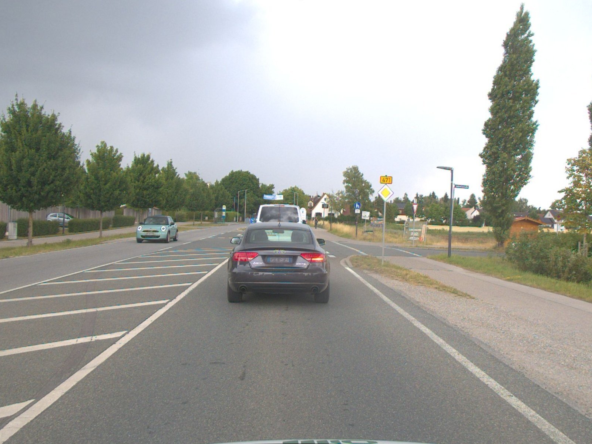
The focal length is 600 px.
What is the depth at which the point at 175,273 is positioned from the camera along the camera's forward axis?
16025 millimetres

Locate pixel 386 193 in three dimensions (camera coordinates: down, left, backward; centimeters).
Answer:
(-92, -308, -2030)

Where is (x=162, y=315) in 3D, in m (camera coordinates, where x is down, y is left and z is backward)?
(1.37, 2.06, -9.24)

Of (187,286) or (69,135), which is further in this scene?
(69,135)

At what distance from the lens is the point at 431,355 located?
6.72m

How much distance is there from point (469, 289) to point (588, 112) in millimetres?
31149

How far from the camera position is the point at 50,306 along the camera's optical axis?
32.5ft

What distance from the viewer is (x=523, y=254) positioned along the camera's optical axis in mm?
24627

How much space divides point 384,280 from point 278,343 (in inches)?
335

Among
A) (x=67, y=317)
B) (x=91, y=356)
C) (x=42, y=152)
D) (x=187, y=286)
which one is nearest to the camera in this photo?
(x=91, y=356)

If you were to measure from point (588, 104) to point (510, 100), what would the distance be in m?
5.34

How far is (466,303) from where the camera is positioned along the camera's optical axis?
466 inches

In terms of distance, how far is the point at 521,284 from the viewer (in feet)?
57.1

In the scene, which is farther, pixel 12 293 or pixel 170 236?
pixel 170 236

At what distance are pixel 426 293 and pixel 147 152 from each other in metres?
47.4

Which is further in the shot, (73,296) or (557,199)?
(557,199)

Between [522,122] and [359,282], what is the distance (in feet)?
95.3

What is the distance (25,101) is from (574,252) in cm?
2774

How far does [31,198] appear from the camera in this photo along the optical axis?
103ft

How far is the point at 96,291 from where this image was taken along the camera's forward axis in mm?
11885

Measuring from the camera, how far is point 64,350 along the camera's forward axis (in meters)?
6.80

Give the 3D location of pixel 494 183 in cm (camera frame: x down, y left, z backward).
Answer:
(-249, -1337, -4025)

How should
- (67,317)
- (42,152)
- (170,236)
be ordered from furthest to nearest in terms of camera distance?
1. (170,236)
2. (42,152)
3. (67,317)
